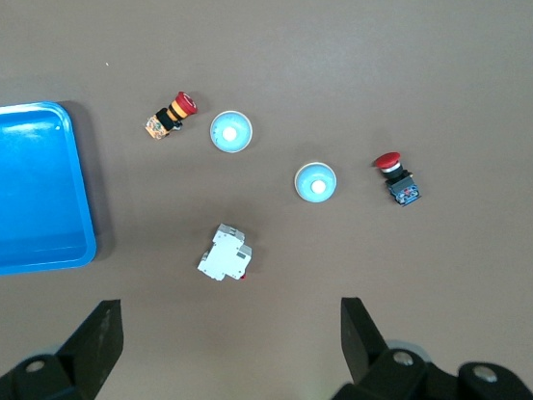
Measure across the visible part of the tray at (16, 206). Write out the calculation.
Physical span ≈ 26.2 cm
Edge pixels: (3, 107), (21, 272)
Span in the image = √((21 - 3)² + (272 - 107)²) = 166 px
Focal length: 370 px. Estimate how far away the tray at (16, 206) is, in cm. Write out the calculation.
Depth = focal length · physical span / span in the image = 370 · 26.2 / 166 = 58.4 cm
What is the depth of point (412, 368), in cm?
9.9
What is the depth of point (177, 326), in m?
0.645
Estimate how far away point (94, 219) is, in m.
0.612
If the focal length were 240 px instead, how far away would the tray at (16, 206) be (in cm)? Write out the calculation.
Depth = focal length · physical span / span in the image = 240 · 26.2 / 166 = 37.9 cm
